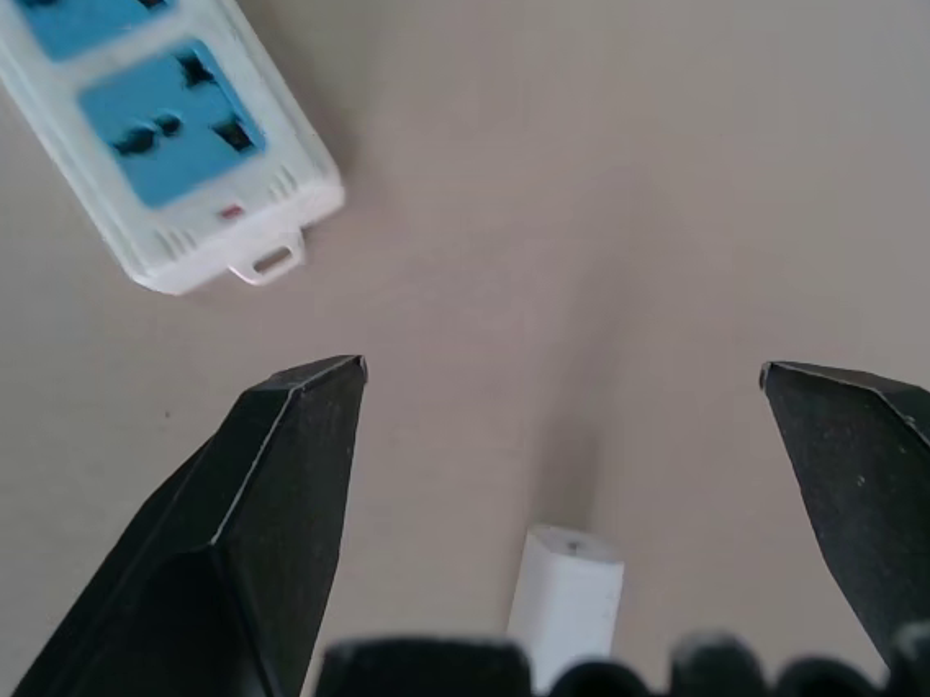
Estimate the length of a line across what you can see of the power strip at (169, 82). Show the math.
Real size ≈ 5.9 cm
Opposite edges: (50, 155), (253, 31)
Size in the image = √((253 - 50)² + (155 - 31)²) = 238 px
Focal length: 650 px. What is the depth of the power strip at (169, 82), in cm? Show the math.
Depth = focal length × real size / size in the image = 650 × 5.9 / 238 = 16.1 cm
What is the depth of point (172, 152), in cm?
16.1
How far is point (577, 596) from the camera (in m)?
0.18
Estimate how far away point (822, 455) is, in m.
0.09
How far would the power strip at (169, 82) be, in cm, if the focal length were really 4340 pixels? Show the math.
Depth = focal length × real size / size in the image = 4340 × 5.9 / 238 = 107.6 cm
